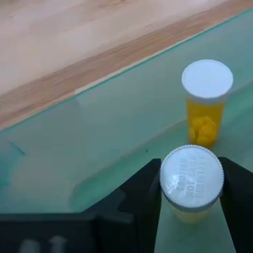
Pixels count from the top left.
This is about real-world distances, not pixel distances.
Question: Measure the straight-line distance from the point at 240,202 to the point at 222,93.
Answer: Around 0.060 meters.

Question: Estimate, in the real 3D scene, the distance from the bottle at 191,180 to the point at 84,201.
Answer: Close to 0.098 meters.

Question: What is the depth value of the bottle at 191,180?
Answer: That's 0.093 meters.

